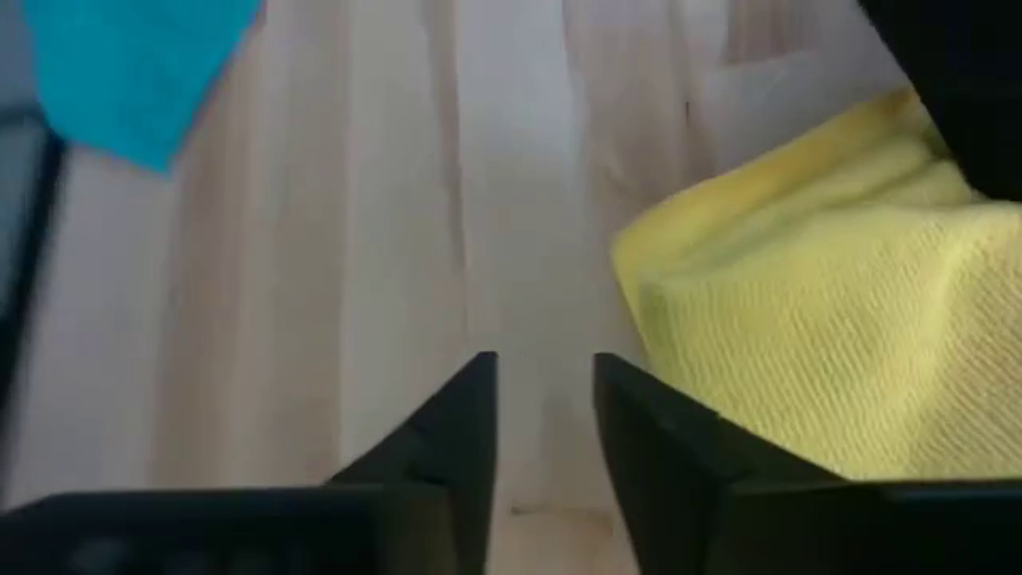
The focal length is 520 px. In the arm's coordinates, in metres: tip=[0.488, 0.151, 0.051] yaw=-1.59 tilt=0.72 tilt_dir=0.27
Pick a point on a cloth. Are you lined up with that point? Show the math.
Cloth: pixel (821, 272)
Going straight down, the gripper lands at: (585, 402)
Gap right in the picture ≈ 0.068 m
Gap up in the picture ≈ 0.033 m
Picture right, in the arm's axes = (cos(yaw), sin(yaw)) = (cos(-1.59), sin(-1.59)) = (-0.019, -1.000)
Picture up, in the arm's axes = (-sin(yaw), cos(yaw)) = (1.000, -0.019)
Move = gap right · picture right + gap up · picture up = 0.068 · (-0.019, -1.000) + 0.033 · (1.000, -0.019) = (0.032, -0.069) m
New position = tip + move = (0.488, 0.151) + (0.032, -0.069) = (0.520, 0.082) m
Length of the move = √(0.032² + (-0.069)²) = 0.076 m
Lined up (within 0.02 m)? 0.076 ≥ 0.02, so no
